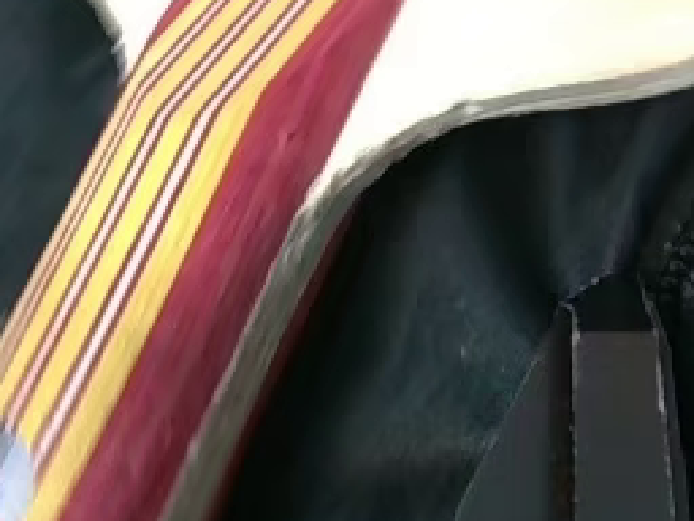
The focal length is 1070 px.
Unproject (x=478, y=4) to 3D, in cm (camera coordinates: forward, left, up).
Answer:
(9.8, -1.2, 2.4)

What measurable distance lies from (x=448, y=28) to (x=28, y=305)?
0.150ft

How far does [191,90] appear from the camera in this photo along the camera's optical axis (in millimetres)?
105

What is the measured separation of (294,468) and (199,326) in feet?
0.07

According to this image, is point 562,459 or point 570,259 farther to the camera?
point 570,259

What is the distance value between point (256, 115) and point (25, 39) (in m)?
0.06

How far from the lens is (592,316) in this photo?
0.08m

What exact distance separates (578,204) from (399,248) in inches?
0.74

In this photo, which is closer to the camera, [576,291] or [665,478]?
[665,478]

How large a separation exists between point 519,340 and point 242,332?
2.5 cm

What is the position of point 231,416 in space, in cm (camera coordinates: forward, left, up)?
(9.8, 1.0, -1.4)

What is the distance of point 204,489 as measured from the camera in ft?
0.32

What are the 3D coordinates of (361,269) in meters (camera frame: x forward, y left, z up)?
(0.109, -0.002, -0.001)

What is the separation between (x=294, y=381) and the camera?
10.9cm

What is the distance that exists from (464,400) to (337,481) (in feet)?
0.05

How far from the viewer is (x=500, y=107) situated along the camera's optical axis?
0.312ft

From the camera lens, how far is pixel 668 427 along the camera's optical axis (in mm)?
69

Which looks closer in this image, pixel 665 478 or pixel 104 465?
pixel 665 478

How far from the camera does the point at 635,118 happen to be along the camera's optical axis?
0.10 m

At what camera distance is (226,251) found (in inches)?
3.81

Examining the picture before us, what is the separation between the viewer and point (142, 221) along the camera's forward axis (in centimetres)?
9.8
